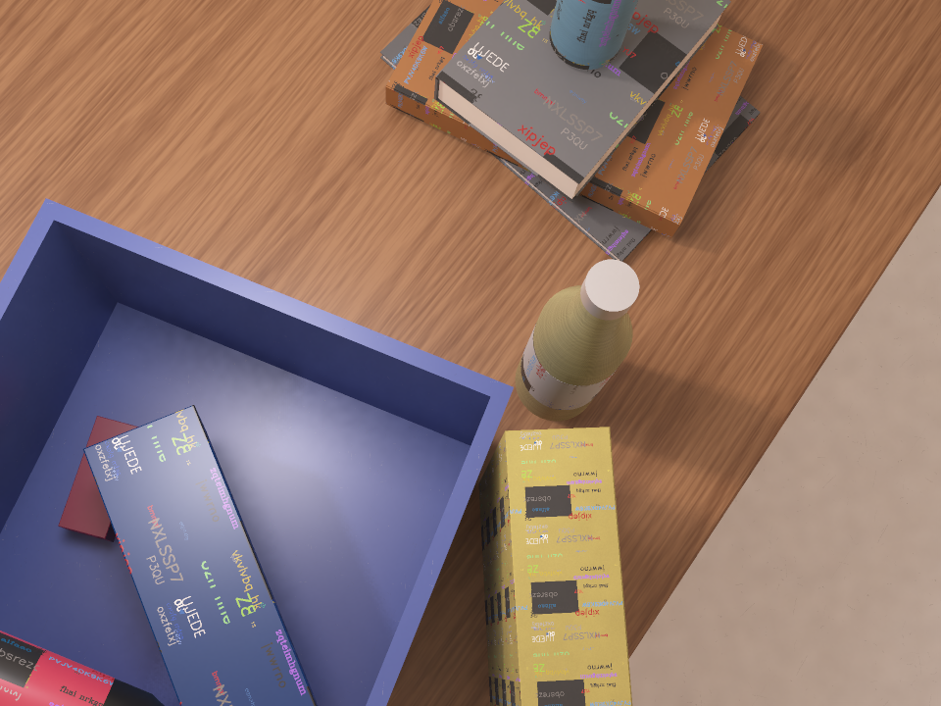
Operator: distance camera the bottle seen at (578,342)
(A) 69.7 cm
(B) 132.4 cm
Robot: A
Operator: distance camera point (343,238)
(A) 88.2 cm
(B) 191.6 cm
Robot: A
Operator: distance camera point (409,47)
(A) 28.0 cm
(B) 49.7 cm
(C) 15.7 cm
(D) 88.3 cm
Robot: D
